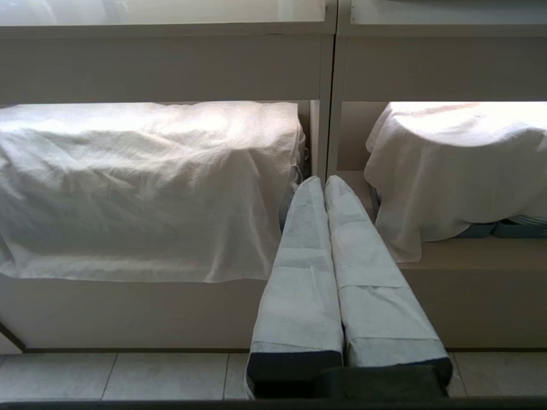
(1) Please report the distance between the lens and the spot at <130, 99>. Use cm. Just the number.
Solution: 53.5
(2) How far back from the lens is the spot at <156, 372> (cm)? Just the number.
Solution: 105.3
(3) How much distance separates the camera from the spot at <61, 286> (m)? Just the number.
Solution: 0.866
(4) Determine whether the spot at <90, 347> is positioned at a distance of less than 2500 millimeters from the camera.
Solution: Yes.
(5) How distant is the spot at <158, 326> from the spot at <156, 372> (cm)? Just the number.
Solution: 16.9
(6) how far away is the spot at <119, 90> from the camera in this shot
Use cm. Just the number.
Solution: 52.4
